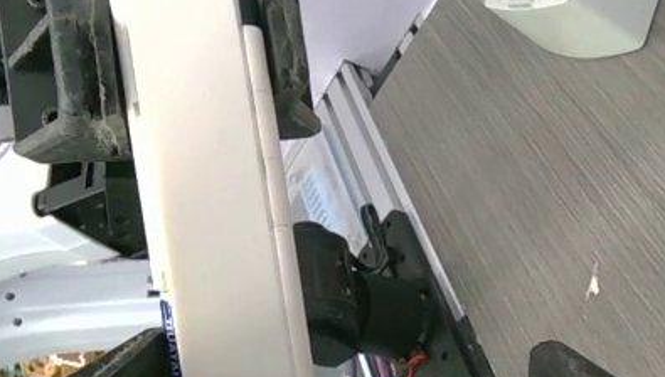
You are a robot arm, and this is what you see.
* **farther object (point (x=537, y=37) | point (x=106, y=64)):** point (x=537, y=37)
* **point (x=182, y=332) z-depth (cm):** 11.3
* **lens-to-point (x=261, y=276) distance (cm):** 11.5
